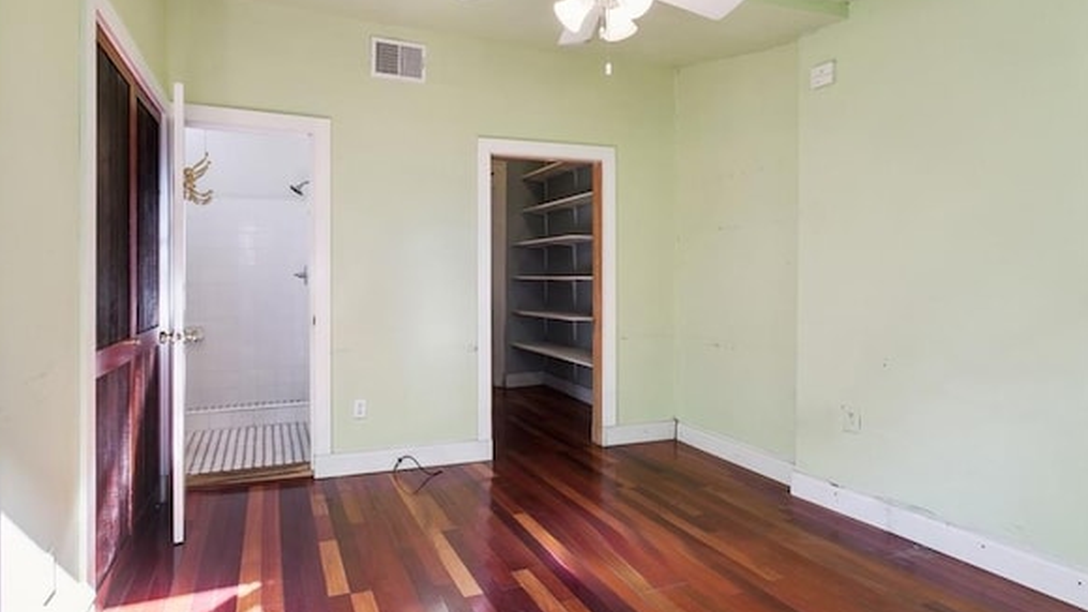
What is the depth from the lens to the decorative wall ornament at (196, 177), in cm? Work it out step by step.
Opposite edges: (205, 152), (207, 204)
Physical size parallel to the image plane ≈ 37.1 cm
Size in pixels = √((207 - 205)² + (204 - 152)²) = 52 px
Focal length ≈ 570 px
Distance = focal length × physical size / size in pixels = 570 × 37.1 / 52 = 406.7 cm
